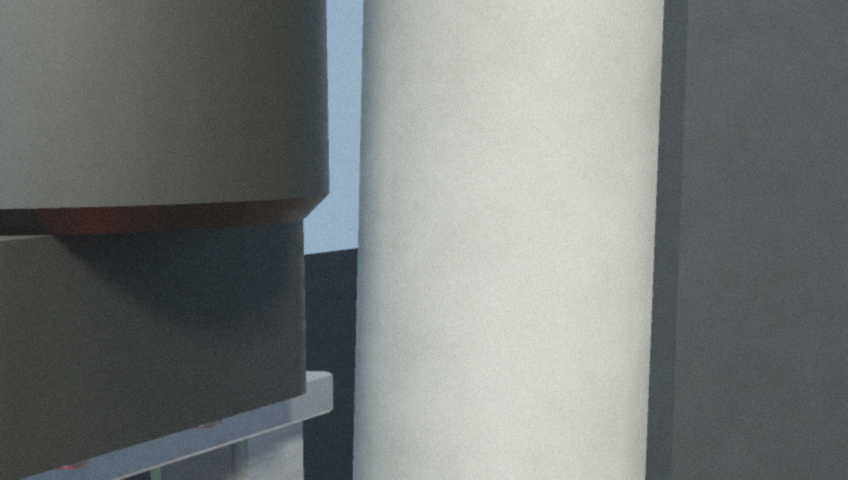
<question>Depth estimate for the point at (616, 365), please.</question>
<answer>0.56 metres</answer>
<question>Guess how far the point at (381, 350) is from the lens.</question>
<answer>0.57 metres</answer>
<question>farther from camera: the point at (698, 302) than the point at (347, 266)?</question>
<answer>no</answer>
<question>From the camera, how far is the point at (343, 261)?</question>
<answer>5.85 metres</answer>
<question>Please identify which of the point at (750, 387) and the point at (639, 272) is nearest the camera.</question>
<answer>the point at (639, 272)</answer>
<question>how far is it the point at (616, 365) to the point at (381, 350)</question>
<answer>0.06 metres</answer>
